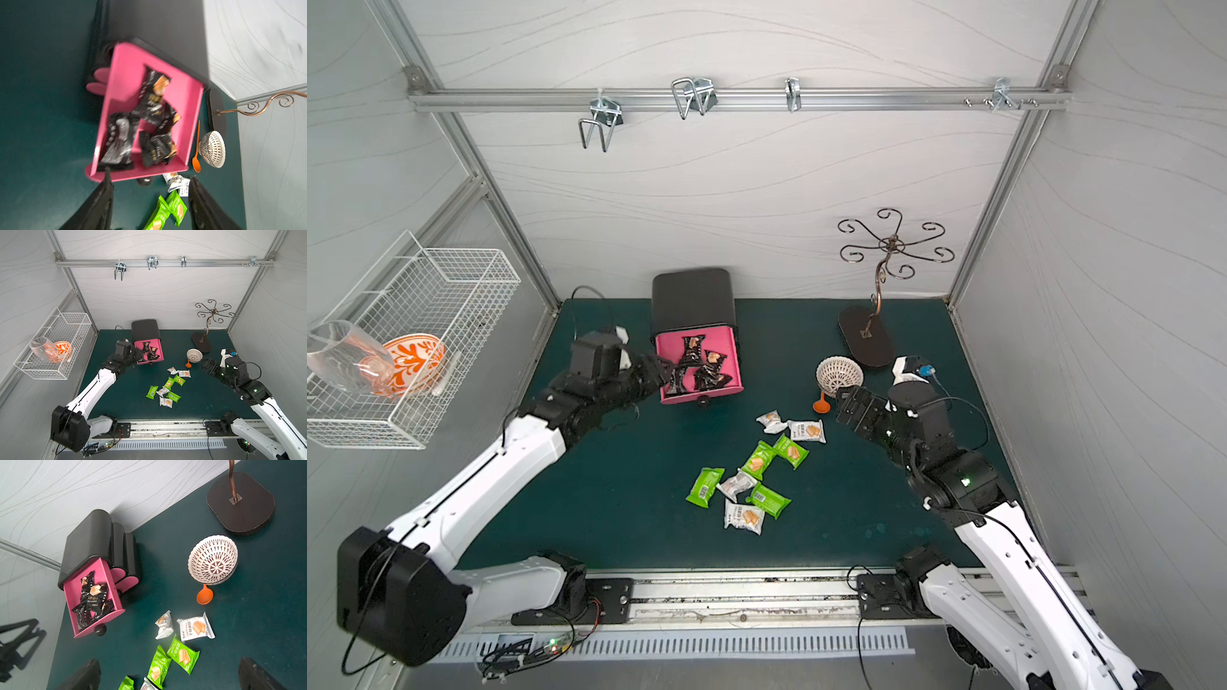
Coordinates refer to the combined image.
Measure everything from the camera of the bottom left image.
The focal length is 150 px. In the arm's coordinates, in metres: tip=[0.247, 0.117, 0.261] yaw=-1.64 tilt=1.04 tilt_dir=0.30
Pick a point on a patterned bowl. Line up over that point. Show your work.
Patterned bowl: at (213, 559)
Where the gripper would land: (235, 668)
Offset right in the image ≈ -0.004 m
Offset up in the image ≈ 0.229 m
Image right, in the arm's axes = (cos(yaw), sin(yaw)) = (cos(-1.64), sin(-1.64)) = (-0.069, -0.998)
Image up, in the arm's axes = (-sin(yaw), cos(yaw)) = (0.998, -0.069)
Move = offset right × image right + offset up × image up = -0.004 × (-0.069, -0.998) + 0.229 × (0.998, -0.069) = (0.229, -0.012) m
Goal = tip + move = (0.247, 0.117) + (0.229, -0.012) = (0.476, 0.105) m
Length of the move = √(0.229² + (-0.012)²) = 0.229 m
Lined up before the move (within 0.02 m)? 0.229 ≥ 0.02, so no
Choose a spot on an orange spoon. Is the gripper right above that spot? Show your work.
Orange spoon: at (204, 595)
Where the gripper would land: (235, 668)
Offset right in the image ≈ -0.041 m
Offset up in the image ≈ 0.149 m
Image right, in the arm's axes = (cos(yaw), sin(yaw)) = (cos(-1.64), sin(-1.64)) = (-0.069, -0.998)
Image up, in the arm's axes = (-sin(yaw), cos(yaw)) = (0.998, -0.069)
Move = offset right × image right + offset up × image up = -0.041 × (-0.069, -0.998) + 0.149 × (0.998, -0.069) = (0.152, 0.031) m
Goal = tip + move = (0.247, 0.117) + (0.152, 0.031) = (0.399, 0.148) m
Length of the move = √(0.152² + 0.031²) = 0.155 m
Lined up (within 0.02 m)? 0.155 ≥ 0.02, so no
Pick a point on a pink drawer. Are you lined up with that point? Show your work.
Pink drawer: at (108, 577)
Where the gripper would land: (235, 668)
Offset right in the image ≈ -0.263 m
Offset up in the image ≈ 0.202 m
Image right, in the arm's axes = (cos(yaw), sin(yaw)) = (cos(-1.64), sin(-1.64)) = (-0.069, -0.998)
Image up, in the arm's axes = (-sin(yaw), cos(yaw)) = (0.998, -0.069)
Move = offset right × image right + offset up × image up = -0.263 × (-0.069, -0.998) + 0.202 × (0.998, -0.069) = (0.220, 0.249) m
Goal = tip + move = (0.247, 0.117) + (0.220, 0.249) = (0.467, 0.366) m
Length of the move = √(0.220² + 0.249²) = 0.332 m
Lined up (within 0.02 m)? 0.332 ≥ 0.02, so no
